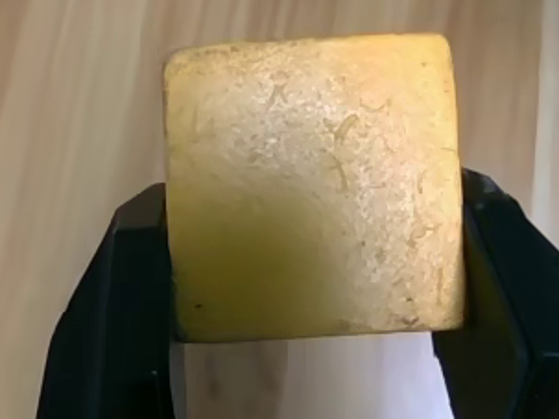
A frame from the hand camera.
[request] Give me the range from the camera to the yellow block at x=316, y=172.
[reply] I'd say 10.1 centimeters.
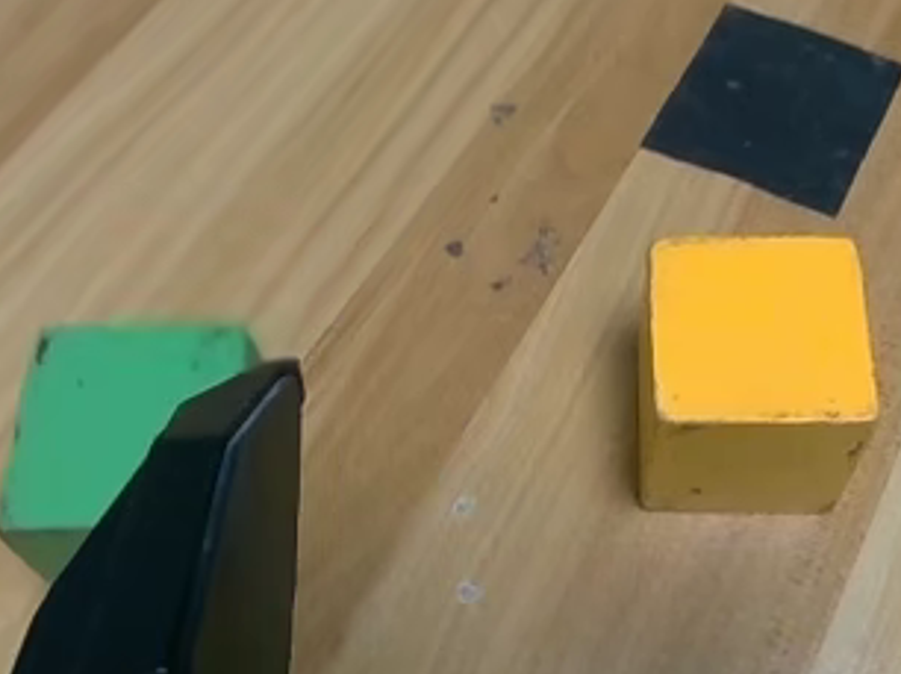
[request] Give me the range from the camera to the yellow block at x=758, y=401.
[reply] I'd say 20.5 centimeters.
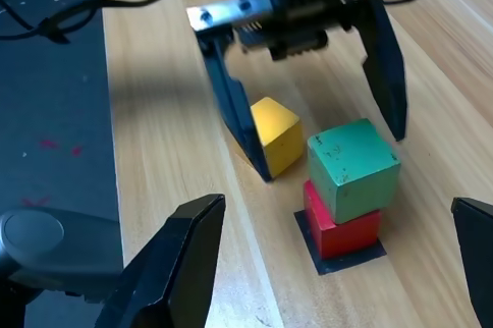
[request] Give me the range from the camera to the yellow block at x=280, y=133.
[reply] I'd say 29.1 centimeters.
